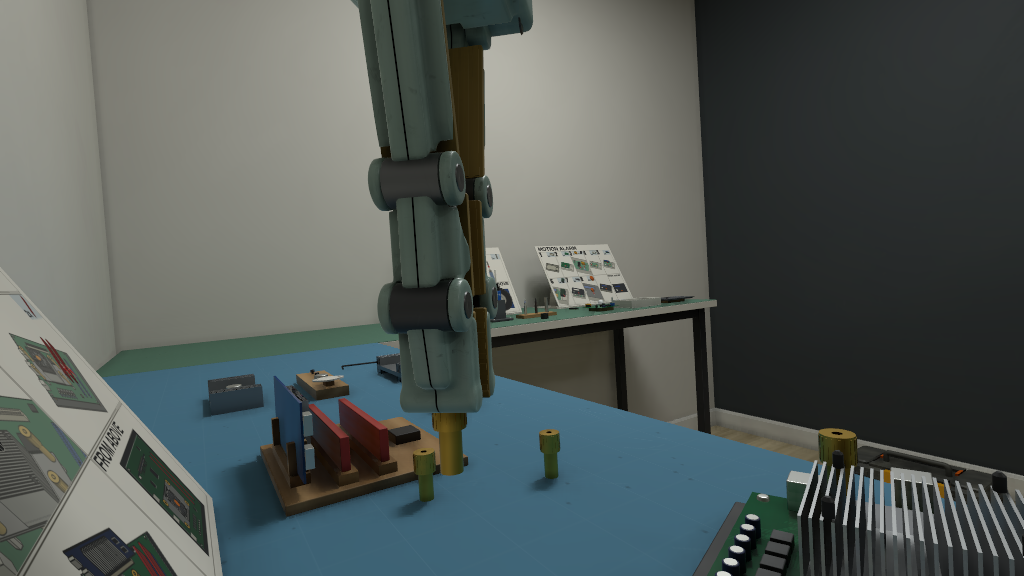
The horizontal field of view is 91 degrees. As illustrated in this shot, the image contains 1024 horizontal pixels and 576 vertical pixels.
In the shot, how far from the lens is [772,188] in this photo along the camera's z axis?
8.474ft

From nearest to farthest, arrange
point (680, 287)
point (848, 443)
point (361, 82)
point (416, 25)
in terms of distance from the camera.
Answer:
point (416, 25) < point (848, 443) < point (361, 82) < point (680, 287)

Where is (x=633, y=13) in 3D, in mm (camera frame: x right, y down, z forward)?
(633, -1429, 2635)

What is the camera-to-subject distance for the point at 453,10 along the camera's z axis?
9.28 inches

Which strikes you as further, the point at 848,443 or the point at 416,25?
the point at 848,443

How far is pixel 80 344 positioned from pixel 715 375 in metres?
2.84

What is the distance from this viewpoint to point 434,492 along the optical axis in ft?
1.22

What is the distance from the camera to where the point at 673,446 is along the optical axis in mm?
435

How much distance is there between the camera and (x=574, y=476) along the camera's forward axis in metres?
0.38

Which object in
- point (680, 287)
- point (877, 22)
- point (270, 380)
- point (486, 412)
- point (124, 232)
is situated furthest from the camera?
point (680, 287)

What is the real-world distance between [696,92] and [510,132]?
4.364 ft

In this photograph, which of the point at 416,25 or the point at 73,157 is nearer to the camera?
the point at 416,25

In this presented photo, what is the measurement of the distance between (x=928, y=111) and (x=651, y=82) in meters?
1.21

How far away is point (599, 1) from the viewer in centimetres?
251.1

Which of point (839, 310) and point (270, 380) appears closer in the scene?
point (270, 380)

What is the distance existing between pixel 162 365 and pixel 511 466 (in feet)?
3.45

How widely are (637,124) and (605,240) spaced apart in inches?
25.92

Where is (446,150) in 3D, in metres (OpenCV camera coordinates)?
(-0.026, -0.055, 0.201)

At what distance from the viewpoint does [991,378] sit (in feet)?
6.29

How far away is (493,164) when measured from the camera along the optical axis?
218.1 centimetres

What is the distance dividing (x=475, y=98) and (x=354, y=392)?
1.885 ft

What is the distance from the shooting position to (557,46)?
2.37 m

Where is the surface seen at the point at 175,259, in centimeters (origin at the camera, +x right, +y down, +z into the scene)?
(-104.5, -8.8, 157.1)
